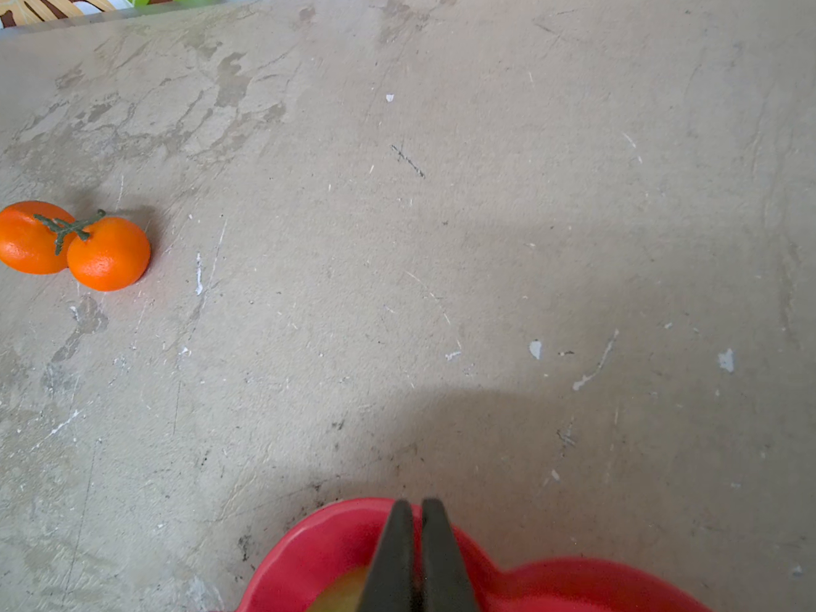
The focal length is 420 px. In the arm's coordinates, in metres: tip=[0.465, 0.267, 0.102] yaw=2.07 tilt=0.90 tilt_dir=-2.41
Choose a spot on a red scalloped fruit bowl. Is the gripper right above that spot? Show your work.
Red scalloped fruit bowl: at (567, 607)
Going straight down, the gripper lands at: (407, 526)
Gap right in the picture ≈ 0.034 m
Gap up in the picture ≈ -0.020 m
Picture right, in the arm's axes = (cos(yaw), sin(yaw)) = (cos(2.07), sin(2.07)) = (-0.479, 0.878)
Picture up, in the arm's axes = (-sin(yaw), cos(yaw)) = (-0.878, -0.479)
Move = gap right × picture right + gap up × picture up = 0.034 × (-0.479, 0.878) + (-0.020) × (-0.878, -0.479) = (0.001, 0.039) m
Target = tip + move = (0.465, 0.267) + (0.001, 0.039) = (0.466, 0.306) m
Distance to move = √(0.001² + 0.039²) = 0.039 m
Lined up (within 0.02 m)? 0.039 ≥ 0.02, so no
